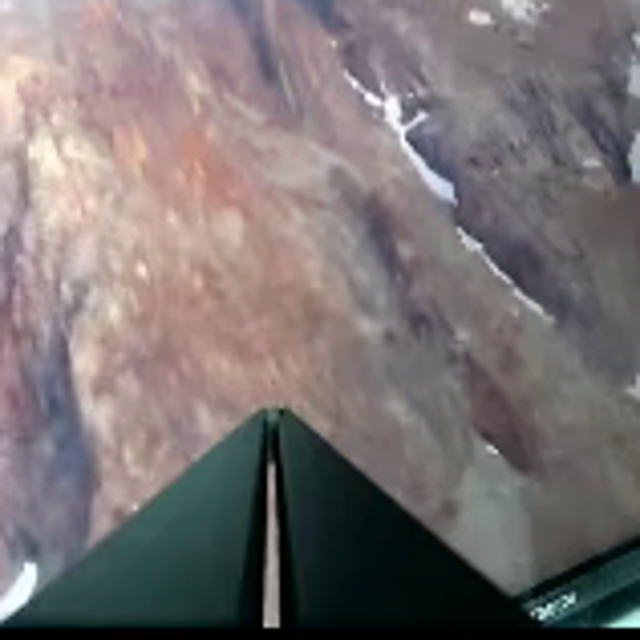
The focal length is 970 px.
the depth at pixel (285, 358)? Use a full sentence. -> Looking through the camera, pixel (285, 358) is about 34.4 cm away.
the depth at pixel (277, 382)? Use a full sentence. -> Looking through the camera, pixel (277, 382) is about 34.2 cm away.
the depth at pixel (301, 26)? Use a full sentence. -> Looking through the camera, pixel (301, 26) is about 34.8 cm away.
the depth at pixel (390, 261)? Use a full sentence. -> Looking through the camera, pixel (390, 261) is about 36.3 cm away.
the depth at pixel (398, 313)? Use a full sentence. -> Looking through the camera, pixel (398, 313) is about 36.4 cm away.
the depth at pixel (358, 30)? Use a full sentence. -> Looking through the camera, pixel (358, 30) is about 35.8 cm away.
